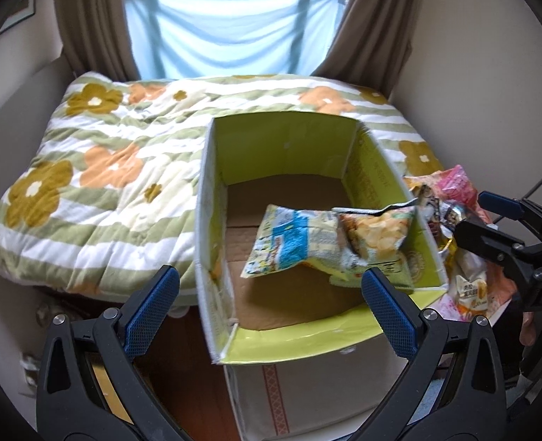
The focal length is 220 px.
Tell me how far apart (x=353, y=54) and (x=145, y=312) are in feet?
5.083

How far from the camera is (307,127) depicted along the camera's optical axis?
12.90 inches

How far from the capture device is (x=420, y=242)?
0.223m

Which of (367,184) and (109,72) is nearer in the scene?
(367,184)

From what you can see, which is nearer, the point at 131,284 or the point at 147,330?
the point at 147,330

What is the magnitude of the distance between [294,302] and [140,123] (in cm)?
87.4

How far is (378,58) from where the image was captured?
39.80 inches

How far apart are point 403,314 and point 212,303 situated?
0.159 meters

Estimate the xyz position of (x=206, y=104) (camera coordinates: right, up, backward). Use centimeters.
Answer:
(-28.1, 49.9, -81.1)

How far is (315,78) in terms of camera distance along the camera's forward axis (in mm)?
1052

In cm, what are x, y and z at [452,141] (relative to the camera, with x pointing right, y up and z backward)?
(97.1, 39.9, -79.3)

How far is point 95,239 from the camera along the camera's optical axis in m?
0.448

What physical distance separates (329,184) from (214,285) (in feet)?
0.919

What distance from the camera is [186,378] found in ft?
2.256

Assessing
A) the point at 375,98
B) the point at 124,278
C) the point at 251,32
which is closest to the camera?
the point at 124,278

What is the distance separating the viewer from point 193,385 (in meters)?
0.673

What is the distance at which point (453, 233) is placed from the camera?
316 millimetres

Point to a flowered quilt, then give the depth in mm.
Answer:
(106, 160), 581 mm
